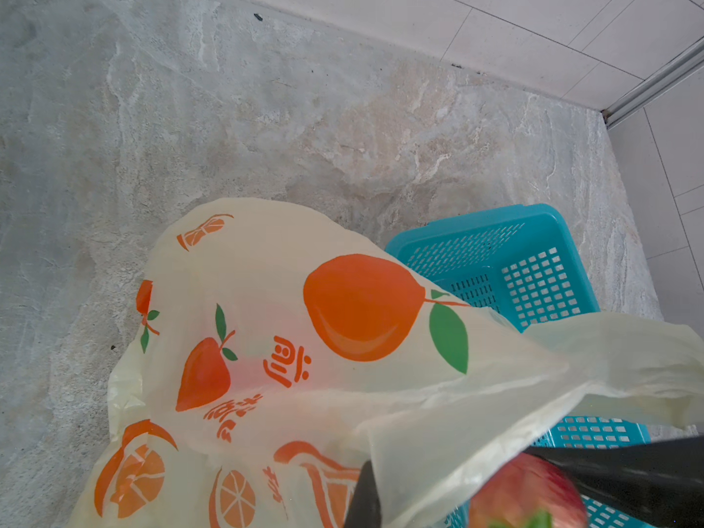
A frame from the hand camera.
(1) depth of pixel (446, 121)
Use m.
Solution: 0.496 m
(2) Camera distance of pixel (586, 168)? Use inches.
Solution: 23.7 in
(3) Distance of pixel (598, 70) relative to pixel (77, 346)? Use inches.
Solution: 33.2 in
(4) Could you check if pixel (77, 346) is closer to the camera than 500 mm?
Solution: yep
